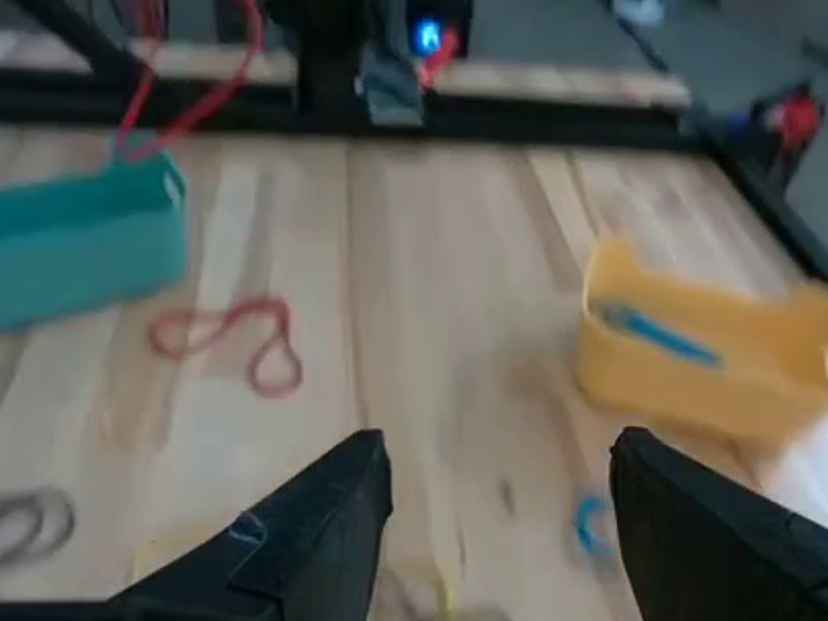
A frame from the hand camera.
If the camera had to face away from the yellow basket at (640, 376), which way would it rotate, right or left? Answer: Left.
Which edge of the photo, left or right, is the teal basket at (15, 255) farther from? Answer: Right.
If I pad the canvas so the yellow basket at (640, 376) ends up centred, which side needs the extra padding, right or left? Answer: Right.
